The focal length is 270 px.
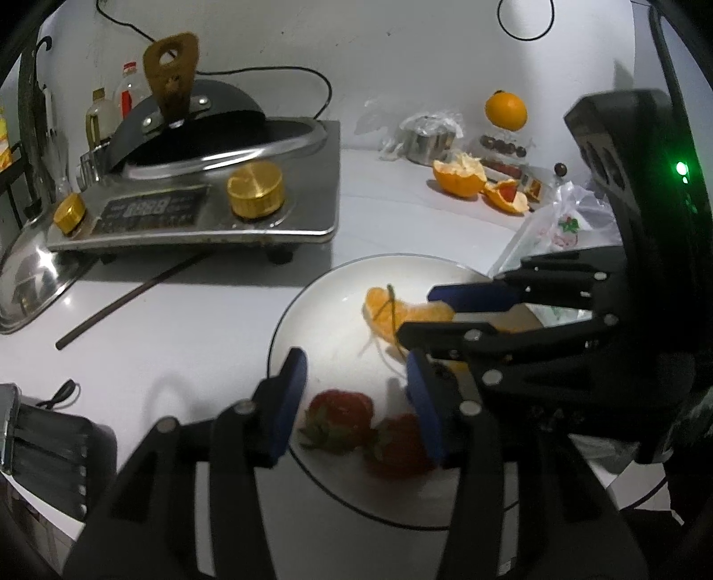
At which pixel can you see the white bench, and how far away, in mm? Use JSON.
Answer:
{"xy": [178, 348], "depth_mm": 164}

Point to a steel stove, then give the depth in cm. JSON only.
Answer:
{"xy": [214, 214], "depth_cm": 17.3}

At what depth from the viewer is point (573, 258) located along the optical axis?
4.91 inches

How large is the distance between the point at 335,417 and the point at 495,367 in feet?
0.23

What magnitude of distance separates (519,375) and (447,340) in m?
0.05

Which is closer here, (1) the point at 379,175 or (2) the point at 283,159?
(2) the point at 283,159

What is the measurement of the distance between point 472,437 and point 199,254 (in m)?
0.27

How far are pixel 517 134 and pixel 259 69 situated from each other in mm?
563

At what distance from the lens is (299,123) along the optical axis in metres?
0.35

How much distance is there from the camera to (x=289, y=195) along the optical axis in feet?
0.60

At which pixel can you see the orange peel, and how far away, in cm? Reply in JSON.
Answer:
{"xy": [459, 178], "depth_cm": 36.9}

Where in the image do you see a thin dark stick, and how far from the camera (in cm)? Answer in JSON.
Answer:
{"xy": [124, 301], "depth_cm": 18.6}

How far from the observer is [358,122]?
0.54 meters

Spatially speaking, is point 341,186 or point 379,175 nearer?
point 341,186

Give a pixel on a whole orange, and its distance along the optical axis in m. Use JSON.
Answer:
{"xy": [506, 109], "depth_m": 0.405}

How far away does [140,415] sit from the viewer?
0.12 meters

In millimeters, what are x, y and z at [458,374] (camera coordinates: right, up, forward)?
(66, -55, 159)

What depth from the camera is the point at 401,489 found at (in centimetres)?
10.3

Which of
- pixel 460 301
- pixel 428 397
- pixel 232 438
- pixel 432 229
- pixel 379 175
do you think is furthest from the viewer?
pixel 379 175

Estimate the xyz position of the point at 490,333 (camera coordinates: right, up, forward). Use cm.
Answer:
(5.9, -2.0, 10.7)

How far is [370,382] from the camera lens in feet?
0.51

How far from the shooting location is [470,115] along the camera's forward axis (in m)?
0.54

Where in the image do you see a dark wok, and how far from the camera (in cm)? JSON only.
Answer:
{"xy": [200, 116], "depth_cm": 25.1}
